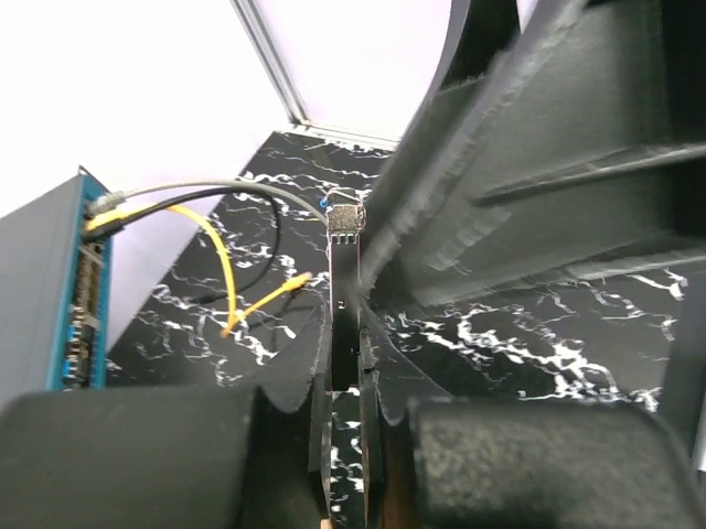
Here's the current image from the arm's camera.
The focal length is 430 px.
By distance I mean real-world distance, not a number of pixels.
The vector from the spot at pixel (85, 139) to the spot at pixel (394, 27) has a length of 17.6 in.
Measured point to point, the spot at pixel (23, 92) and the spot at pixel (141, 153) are 6.4 in apart.
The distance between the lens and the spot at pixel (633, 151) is 3.5 in.
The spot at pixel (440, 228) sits 3.6 in from the camera.
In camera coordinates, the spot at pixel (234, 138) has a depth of 30.4 in.
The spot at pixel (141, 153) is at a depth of 25.0 in.
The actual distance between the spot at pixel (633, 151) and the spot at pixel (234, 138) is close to 30.2 in.
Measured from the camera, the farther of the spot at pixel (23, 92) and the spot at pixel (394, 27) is the spot at pixel (394, 27).
